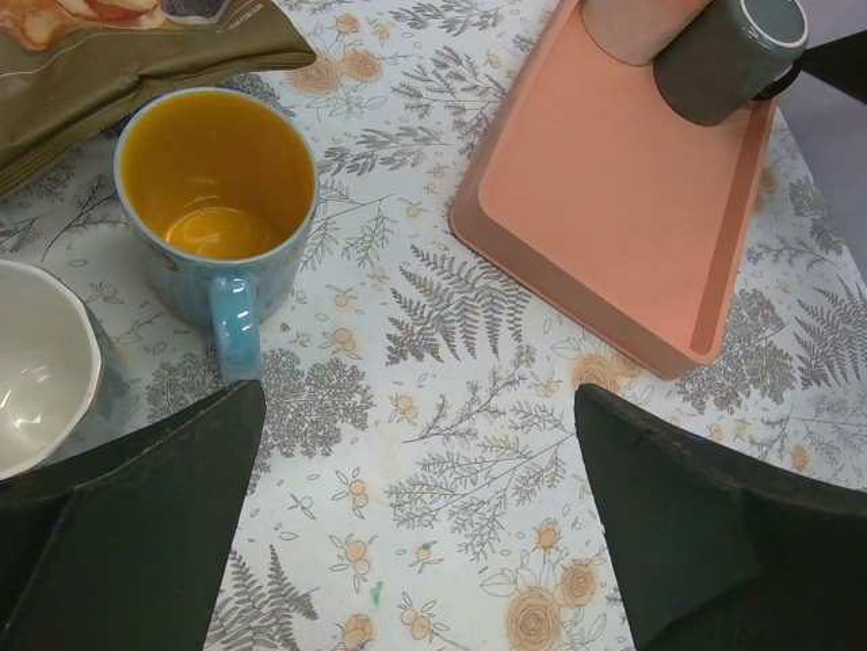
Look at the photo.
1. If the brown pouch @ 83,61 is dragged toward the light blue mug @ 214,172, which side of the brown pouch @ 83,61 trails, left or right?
left
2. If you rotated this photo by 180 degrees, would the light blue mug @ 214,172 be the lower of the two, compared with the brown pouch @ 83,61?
no
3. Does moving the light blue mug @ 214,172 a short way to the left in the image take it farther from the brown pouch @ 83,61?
no
